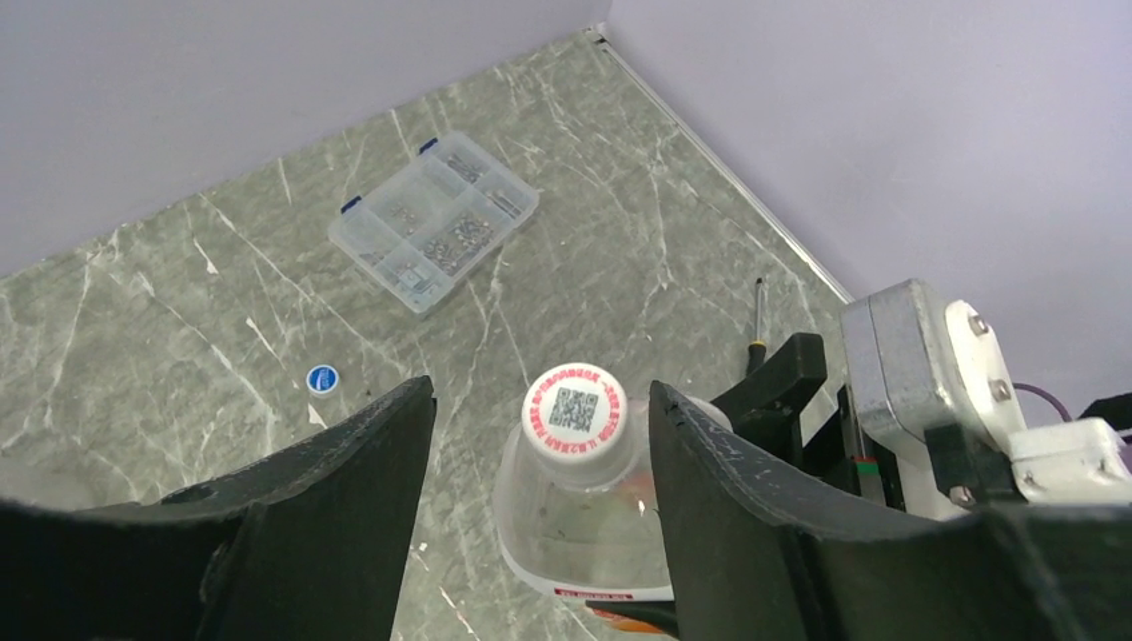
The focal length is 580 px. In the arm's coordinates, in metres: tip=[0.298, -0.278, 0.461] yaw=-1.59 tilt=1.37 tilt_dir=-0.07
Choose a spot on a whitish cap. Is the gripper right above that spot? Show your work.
Whitish cap: at (576, 407)
Where the gripper would land: (534, 403)
Offset right in the image ≈ 0.011 m
Offset up in the image ≈ -0.001 m
Image right, in the arm's axes = (cos(yaw), sin(yaw)) = (cos(-1.59), sin(-1.59)) = (-0.019, -1.000)
Image up, in the arm's axes = (-sin(yaw), cos(yaw)) = (1.000, -0.019)
Move = offset right × image right + offset up × image up = 0.011 × (-0.019, -1.000) + (-0.001) × (1.000, -0.019) = (-0.001, -0.011) m
Target = tip + move = (0.298, -0.278) + (-0.001, -0.011) = (0.297, -0.289) m
Distance to move = √((-0.001)² + (-0.011)²) = 0.011 m
Lined up (within 0.02 m)? 0.011 < 0.02, so yes
